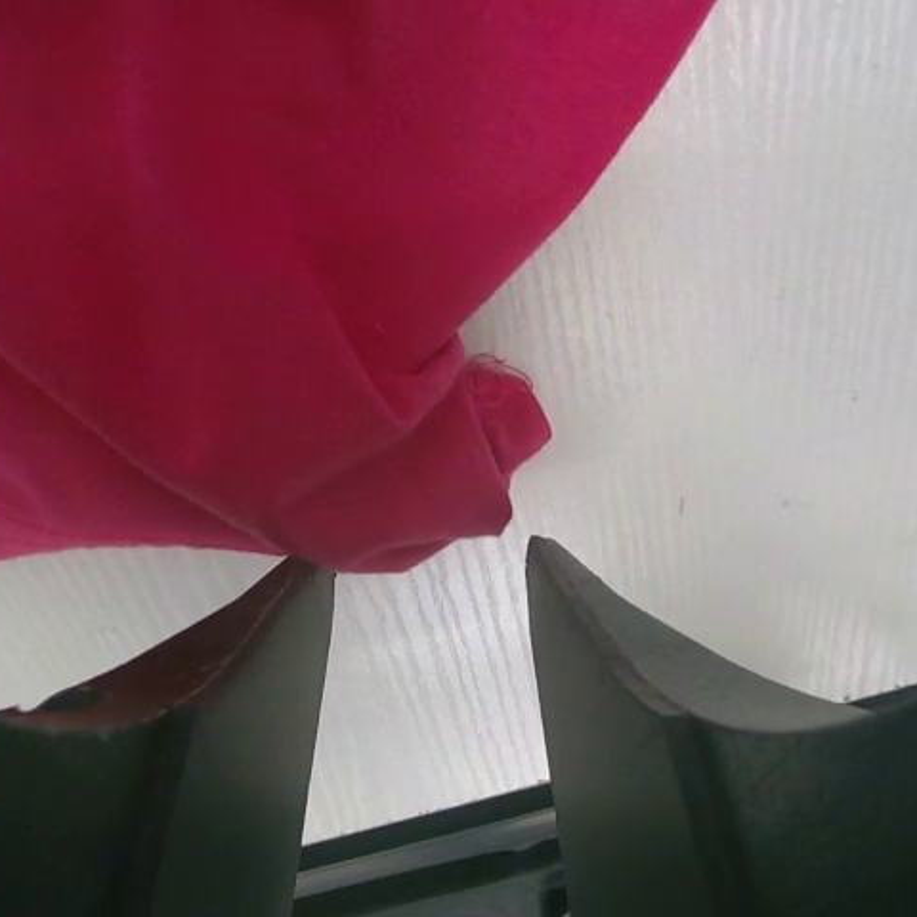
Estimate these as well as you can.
Aligning the TCP with the cloth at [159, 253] requires a shift to the left.
The camera's distance to the cloth comes out to 12.4 cm.
